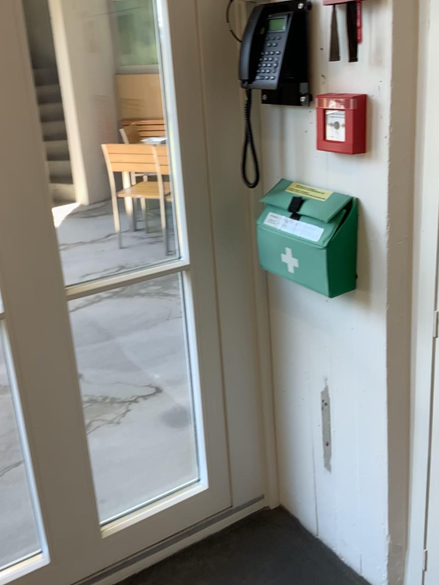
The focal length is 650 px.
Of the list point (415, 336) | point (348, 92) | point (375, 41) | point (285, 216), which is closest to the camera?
point (375, 41)

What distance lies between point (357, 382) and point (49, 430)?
845 mm

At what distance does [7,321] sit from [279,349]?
2.80 feet

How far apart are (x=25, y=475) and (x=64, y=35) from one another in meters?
1.97

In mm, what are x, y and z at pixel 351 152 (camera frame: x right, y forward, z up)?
(317, 1525, 335)

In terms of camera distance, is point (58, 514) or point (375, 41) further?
point (58, 514)

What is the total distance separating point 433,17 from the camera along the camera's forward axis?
1293mm

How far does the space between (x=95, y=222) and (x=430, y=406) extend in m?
2.19

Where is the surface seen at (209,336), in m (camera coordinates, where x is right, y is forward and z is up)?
(-0.03, 2.00, -0.14)

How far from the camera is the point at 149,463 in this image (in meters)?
2.53

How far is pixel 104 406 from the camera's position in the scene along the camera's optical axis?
293cm

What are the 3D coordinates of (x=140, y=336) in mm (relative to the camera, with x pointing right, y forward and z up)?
(-371, 3060, -208)

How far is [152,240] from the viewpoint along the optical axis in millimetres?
2781

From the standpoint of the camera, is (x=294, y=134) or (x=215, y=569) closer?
(x=294, y=134)

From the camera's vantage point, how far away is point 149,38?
7.72 feet

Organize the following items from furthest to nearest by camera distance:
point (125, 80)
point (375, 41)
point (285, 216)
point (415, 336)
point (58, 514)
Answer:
point (125, 80)
point (58, 514)
point (285, 216)
point (415, 336)
point (375, 41)

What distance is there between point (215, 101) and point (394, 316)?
76cm

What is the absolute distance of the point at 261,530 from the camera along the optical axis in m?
2.20

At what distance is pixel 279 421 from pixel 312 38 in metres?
1.25

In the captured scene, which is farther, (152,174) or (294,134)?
(152,174)

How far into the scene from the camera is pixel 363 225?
157 cm

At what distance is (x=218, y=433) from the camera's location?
213 centimetres

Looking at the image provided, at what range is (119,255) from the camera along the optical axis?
3163 mm
